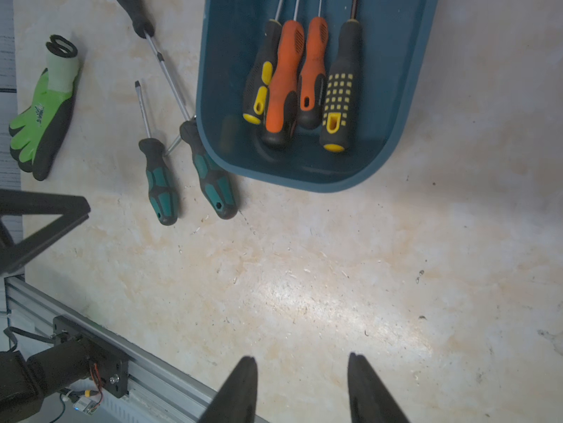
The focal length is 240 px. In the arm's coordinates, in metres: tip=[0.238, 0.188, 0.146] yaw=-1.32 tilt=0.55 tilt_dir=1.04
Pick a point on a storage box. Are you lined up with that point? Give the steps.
Storage box: at (299, 183)
Where the gripper would land: (364, 271)
Gap right in the image ≈ -0.034 m
Gap up in the image ≈ 0.072 m
Image right, in the arm's axes = (cos(yaw), sin(yaw)) = (cos(-1.32), sin(-1.32)) = (0.248, -0.969)
Image up, in the arm's axes = (-sin(yaw), cos(yaw)) = (0.969, 0.248)
Move = gap right * image right + gap up * image up = -0.034 * (0.248, -0.969) + 0.072 * (0.969, 0.248) = (0.061, 0.051) m
Goal = tip + move = (0.238, 0.188) + (0.061, 0.051) = (0.299, 0.239) m
Distance to move = sqrt(0.061^2 + 0.051^2) = 0.080 m
Lined up (within 0.02 m)? 0.080 >= 0.02, so no
